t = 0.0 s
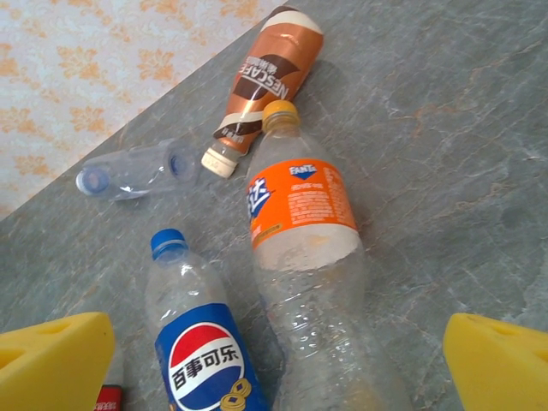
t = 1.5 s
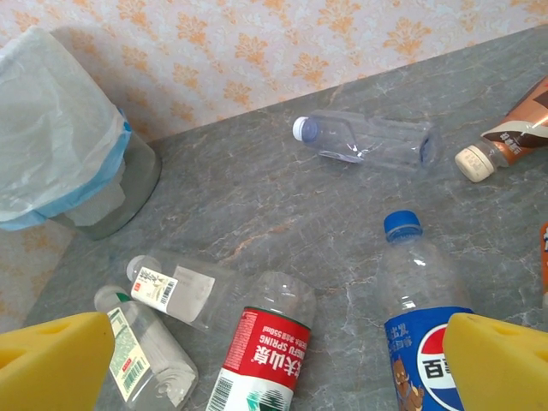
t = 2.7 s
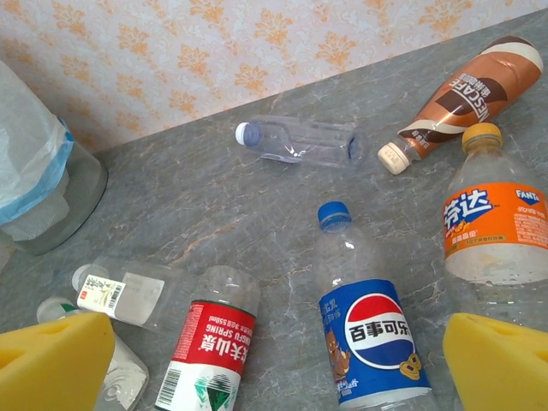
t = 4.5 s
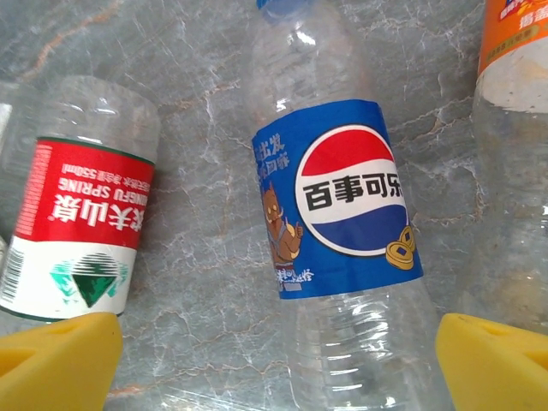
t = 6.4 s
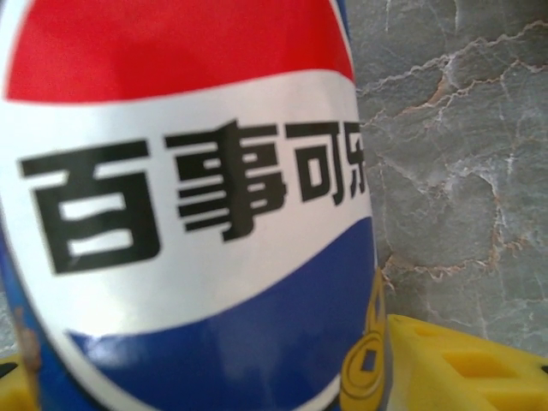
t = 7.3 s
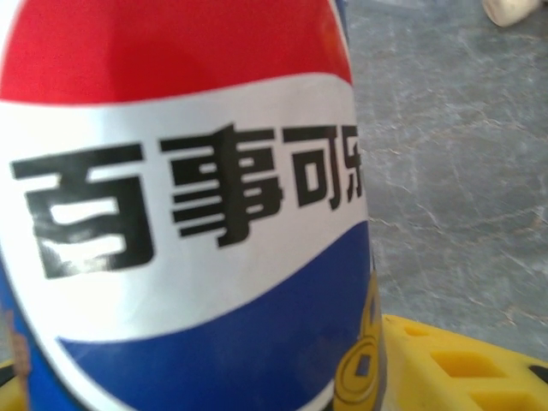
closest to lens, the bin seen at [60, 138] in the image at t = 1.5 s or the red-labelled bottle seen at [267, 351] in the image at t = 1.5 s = red-labelled bottle
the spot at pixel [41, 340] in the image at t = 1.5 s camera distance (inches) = 3
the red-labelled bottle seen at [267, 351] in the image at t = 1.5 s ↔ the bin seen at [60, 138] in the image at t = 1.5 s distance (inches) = 16
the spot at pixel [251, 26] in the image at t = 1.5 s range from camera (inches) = 19
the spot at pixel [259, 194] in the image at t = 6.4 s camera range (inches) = 2
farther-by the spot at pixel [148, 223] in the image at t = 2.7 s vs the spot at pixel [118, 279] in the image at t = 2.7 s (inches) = 4
